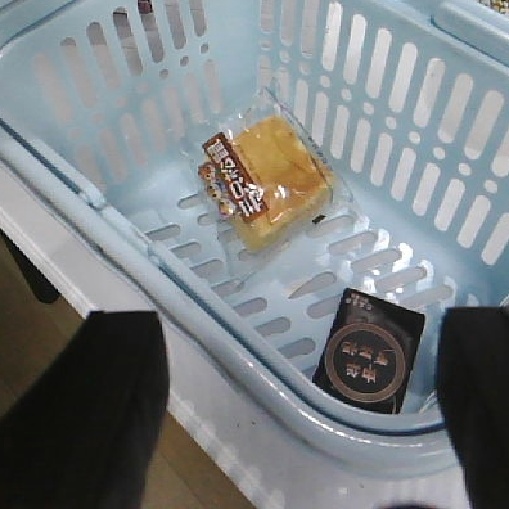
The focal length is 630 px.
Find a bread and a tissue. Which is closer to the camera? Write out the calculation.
Bread: pixel (267, 181), depth ≈ 42.5 cm
Tissue: pixel (369, 350), depth ≈ 38.1 cm
Compare the depths: 38.1 < 42.5
Closer: tissue
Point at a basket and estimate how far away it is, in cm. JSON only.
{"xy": [10, 138], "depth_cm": 28.3}
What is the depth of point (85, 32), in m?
0.368
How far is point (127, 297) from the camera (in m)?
0.436
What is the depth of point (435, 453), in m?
0.205
